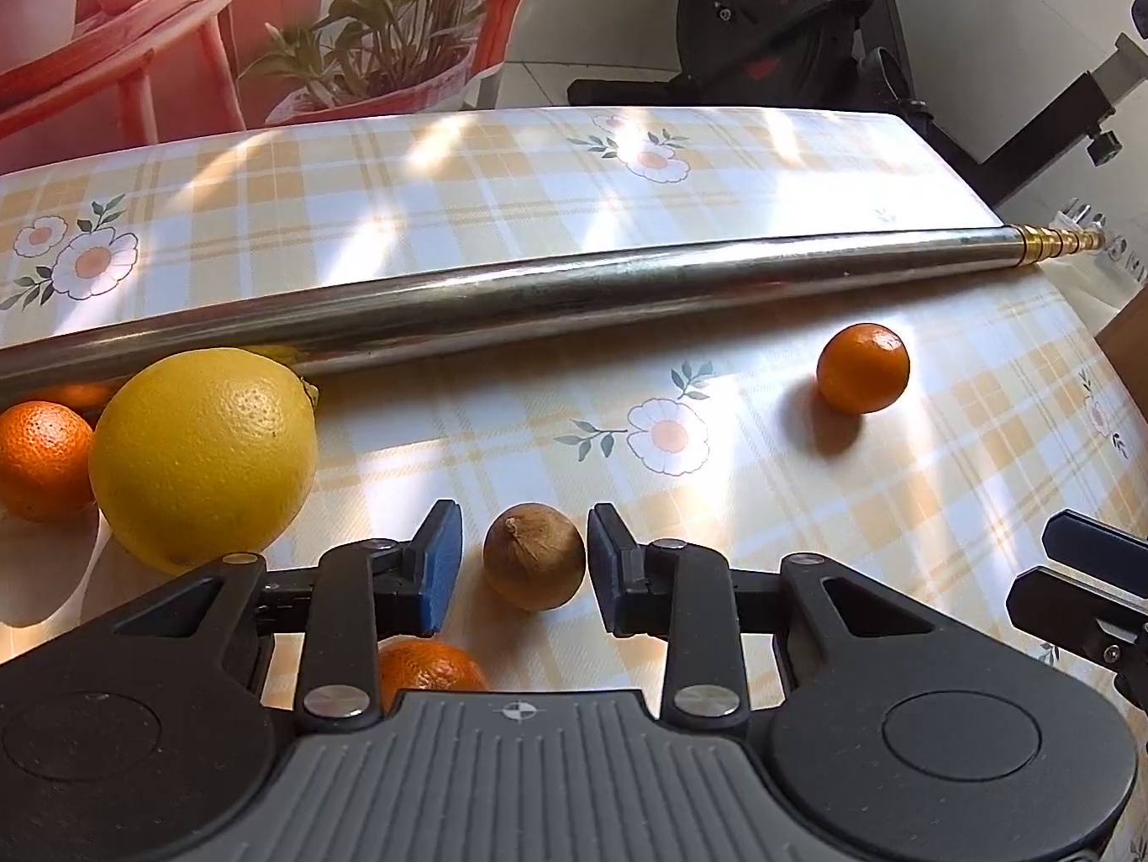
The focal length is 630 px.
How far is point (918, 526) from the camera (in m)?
0.206
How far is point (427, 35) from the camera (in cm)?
70.1
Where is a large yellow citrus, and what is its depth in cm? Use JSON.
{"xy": [206, 455], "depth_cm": 12.6}
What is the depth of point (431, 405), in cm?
19.8
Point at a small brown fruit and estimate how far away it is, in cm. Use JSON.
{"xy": [534, 556], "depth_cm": 15.1}
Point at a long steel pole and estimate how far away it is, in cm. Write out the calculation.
Position in the image: (534, 295)
Edge pixels: (466, 268), (480, 347)
Span in pixels = √((480 - 466)² + (347 - 268)²) = 80 px
Physical span ≈ 2.5 cm
Depth = focal length × physical span / span in pixels = 630 × 2.5 / 80 = 19.7 cm
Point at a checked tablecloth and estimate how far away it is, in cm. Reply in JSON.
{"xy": [786, 514], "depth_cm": 19.9}
